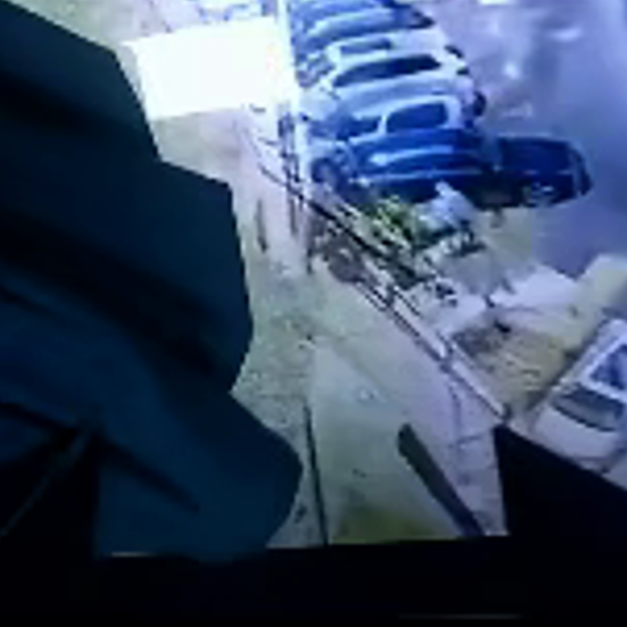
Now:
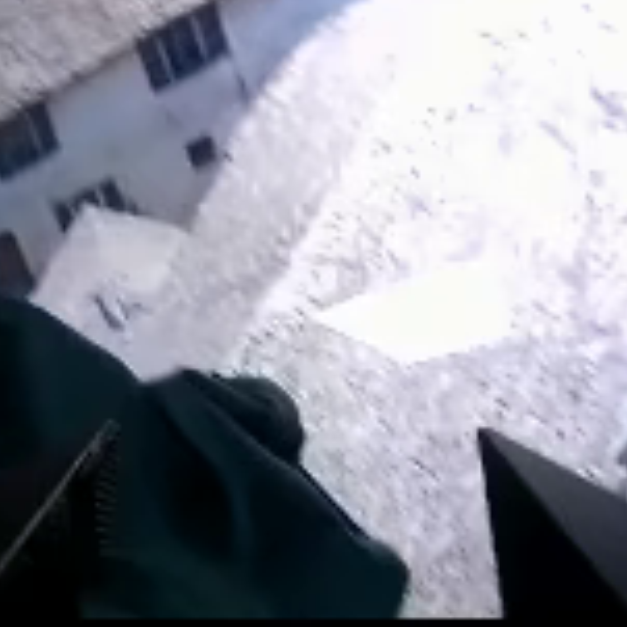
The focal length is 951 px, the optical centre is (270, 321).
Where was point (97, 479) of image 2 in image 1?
on the gripper
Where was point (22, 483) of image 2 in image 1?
on the gripper
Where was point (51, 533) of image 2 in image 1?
on the gripper
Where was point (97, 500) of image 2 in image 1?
on the gripper
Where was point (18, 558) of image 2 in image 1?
on the gripper
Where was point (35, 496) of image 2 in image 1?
on the gripper
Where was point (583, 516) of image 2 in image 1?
on the gripper
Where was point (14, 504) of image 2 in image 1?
on the gripper
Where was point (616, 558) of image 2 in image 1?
on the gripper
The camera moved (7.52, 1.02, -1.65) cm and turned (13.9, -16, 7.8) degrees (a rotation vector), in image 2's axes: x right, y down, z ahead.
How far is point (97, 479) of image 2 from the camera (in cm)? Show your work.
Match in image 1: it moves with the camera, so can't triangulate
Depth ≈ 15.2 cm
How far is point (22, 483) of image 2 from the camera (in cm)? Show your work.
Match in image 1: it moves with the camera, so can't triangulate
Depth ≈ 13.4 cm
